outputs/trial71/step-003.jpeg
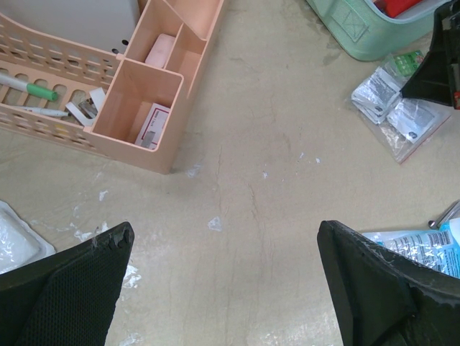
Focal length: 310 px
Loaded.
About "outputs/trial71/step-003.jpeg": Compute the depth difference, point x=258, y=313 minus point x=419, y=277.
Roughly 10.3 in farther from the camera.

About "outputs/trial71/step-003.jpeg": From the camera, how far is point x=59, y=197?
It's 14.0 in away.

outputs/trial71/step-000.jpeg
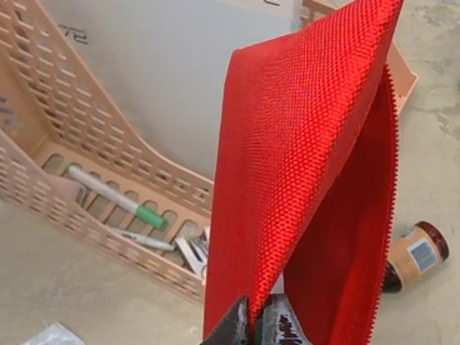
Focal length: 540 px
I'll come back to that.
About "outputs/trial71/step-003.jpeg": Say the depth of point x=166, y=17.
About 13.7 in.

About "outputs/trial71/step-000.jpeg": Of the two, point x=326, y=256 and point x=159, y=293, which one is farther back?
Point x=159, y=293 is further away.

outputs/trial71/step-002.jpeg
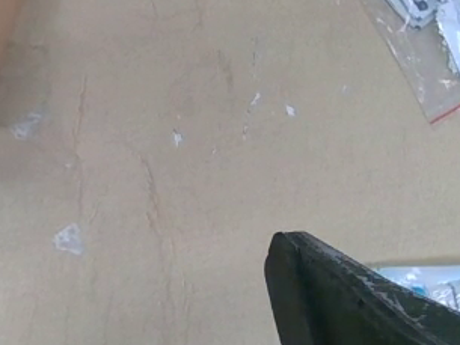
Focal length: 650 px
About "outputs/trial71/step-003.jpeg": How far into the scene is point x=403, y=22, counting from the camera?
Roughly 13.8 in from the viewpoint.

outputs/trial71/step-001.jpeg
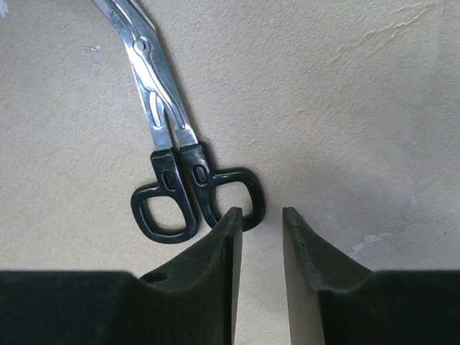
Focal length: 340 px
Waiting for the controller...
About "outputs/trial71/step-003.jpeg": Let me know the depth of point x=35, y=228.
Its depth is about 13.7 in.

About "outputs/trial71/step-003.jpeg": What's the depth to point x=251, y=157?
Estimated at 15.1 in.

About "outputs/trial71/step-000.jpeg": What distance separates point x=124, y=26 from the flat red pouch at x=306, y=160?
I get 13.8 in.

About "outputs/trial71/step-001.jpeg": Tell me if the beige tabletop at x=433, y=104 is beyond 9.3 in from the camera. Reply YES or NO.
NO

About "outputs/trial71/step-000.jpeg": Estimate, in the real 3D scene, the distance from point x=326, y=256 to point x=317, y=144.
Around 2.2 in.

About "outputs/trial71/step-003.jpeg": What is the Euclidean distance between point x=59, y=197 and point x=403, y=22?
Roughly 17.6 in in a straight line.

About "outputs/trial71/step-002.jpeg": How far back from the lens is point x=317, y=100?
15.9 in.

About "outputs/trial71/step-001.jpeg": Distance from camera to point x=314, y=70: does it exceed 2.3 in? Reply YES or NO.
YES

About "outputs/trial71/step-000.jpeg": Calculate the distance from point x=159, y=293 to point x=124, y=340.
That's roughly 2.1 in.

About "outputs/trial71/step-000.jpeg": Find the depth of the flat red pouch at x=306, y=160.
Close to 5.1 in.

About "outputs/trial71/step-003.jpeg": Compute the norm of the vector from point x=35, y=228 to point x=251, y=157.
It's about 10.0 in.

